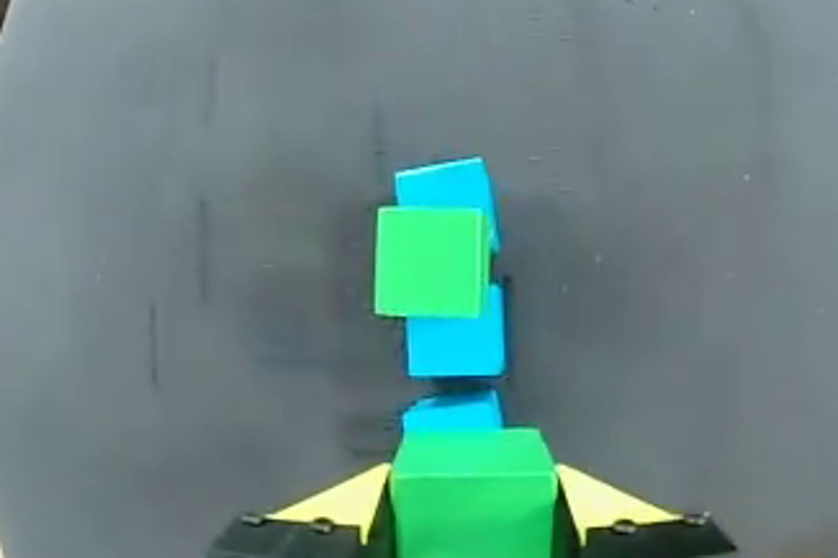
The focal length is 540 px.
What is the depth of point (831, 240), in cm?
19.0
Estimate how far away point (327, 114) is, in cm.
21.8
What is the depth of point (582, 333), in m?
0.200
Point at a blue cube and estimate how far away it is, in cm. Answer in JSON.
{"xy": [451, 186], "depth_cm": 18.1}
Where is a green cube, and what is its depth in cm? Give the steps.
Position in the image: (433, 255)
Edge pixels: (375, 260), (488, 264)
Apparent span = √((488 − 375)² + (264 − 260)²) = 113 px
Real span ≈ 3.2 cm
Distance from the camera = focal length × real span ÷ apparent span = 540 × 3.2 ÷ 113 = 15.3 cm
